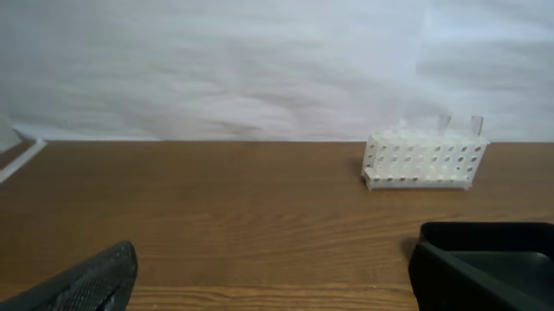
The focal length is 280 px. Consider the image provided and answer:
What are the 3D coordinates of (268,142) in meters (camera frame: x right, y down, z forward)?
(-0.007, -0.030, 0.638)

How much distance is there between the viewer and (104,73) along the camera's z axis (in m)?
0.575

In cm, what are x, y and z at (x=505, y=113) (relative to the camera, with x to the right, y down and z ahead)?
(52.7, -9.6, 62.5)

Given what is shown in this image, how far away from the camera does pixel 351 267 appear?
1.102 ft

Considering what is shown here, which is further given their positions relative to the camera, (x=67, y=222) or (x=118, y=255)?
(x=67, y=222)

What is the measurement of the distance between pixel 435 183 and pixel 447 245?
0.154 metres

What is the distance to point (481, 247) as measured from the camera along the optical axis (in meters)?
0.352

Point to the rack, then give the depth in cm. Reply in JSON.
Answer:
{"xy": [424, 157], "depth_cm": 45.4}

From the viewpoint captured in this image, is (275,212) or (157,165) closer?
(275,212)

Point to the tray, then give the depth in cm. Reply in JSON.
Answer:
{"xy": [485, 246], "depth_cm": 35.1}

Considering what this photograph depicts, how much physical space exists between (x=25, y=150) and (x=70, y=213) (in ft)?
0.995

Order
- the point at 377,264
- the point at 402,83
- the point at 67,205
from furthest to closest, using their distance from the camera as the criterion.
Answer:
the point at 402,83
the point at 67,205
the point at 377,264

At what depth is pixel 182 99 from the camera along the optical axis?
602 mm

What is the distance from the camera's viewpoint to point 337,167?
544 mm

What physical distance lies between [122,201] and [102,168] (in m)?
0.136

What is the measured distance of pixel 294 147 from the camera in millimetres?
616

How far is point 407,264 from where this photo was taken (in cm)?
33.9

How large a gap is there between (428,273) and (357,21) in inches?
21.58

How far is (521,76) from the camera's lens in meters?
0.586
